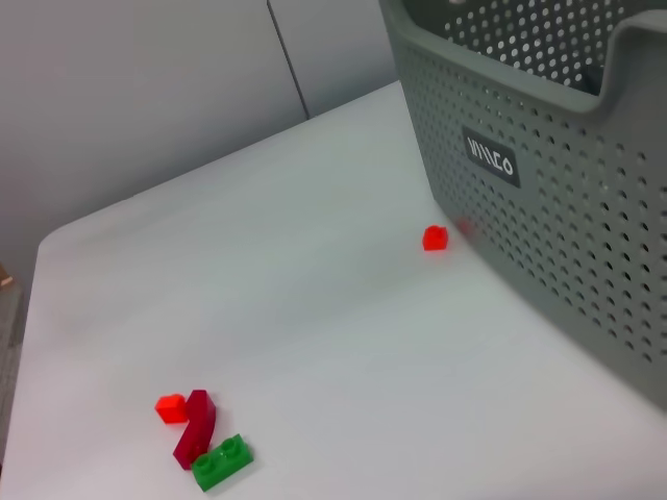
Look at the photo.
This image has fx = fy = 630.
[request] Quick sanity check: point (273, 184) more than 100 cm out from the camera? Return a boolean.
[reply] False
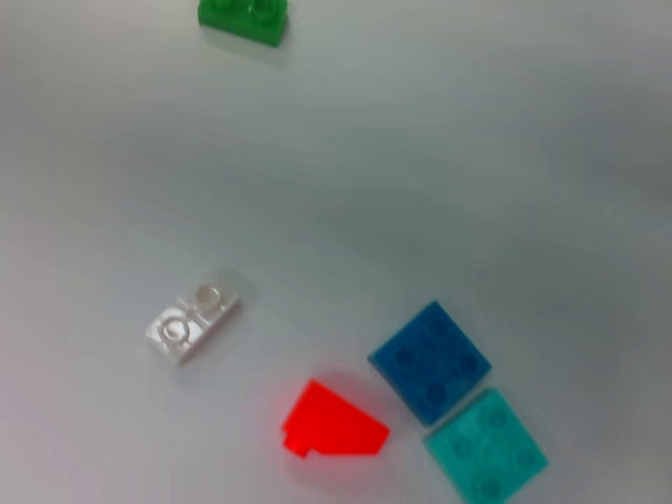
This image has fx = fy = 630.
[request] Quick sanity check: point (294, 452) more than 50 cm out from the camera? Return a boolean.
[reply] False
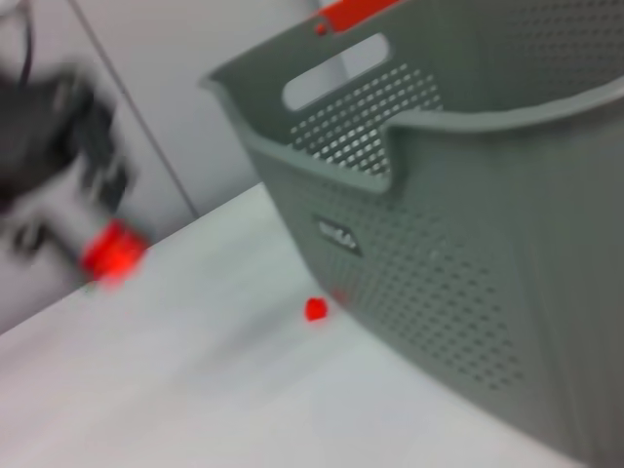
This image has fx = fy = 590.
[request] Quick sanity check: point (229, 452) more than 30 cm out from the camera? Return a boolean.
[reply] True
